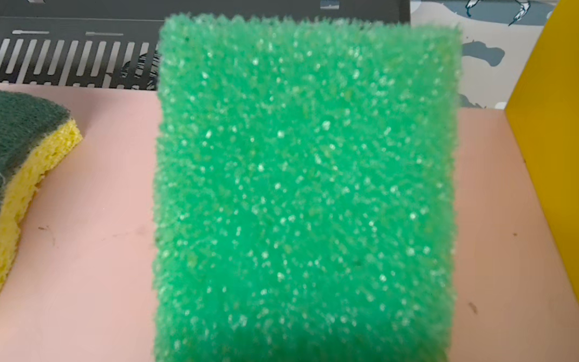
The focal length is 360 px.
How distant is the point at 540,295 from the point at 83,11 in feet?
1.340

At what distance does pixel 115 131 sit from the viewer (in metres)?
0.188

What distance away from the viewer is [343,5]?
315 mm

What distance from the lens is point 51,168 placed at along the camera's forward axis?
0.572 ft

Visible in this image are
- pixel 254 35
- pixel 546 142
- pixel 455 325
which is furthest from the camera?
pixel 546 142

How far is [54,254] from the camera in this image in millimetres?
146

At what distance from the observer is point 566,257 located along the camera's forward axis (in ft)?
0.437

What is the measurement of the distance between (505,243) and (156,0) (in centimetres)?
33.1

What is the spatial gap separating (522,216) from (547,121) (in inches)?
1.55

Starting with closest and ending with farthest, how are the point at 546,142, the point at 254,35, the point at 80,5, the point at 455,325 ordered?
the point at 254,35 → the point at 455,325 → the point at 546,142 → the point at 80,5

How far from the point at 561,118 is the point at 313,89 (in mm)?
126

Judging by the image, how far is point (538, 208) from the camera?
0.493 feet

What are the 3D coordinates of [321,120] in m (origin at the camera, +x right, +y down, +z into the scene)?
(0.006, -0.011, 0.070)

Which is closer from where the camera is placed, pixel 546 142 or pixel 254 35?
pixel 254 35

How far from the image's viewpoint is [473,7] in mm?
357

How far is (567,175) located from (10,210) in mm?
217

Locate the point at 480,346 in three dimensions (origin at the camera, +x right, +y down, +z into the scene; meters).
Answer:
(0.063, 0.051, 0.118)

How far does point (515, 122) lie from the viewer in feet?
0.582

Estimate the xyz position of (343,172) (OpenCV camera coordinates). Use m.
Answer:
(0.011, -0.002, 0.071)

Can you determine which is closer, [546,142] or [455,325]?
[455,325]

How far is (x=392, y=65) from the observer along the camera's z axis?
69mm

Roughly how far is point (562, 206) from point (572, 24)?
6.6cm

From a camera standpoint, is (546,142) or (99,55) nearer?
(546,142)
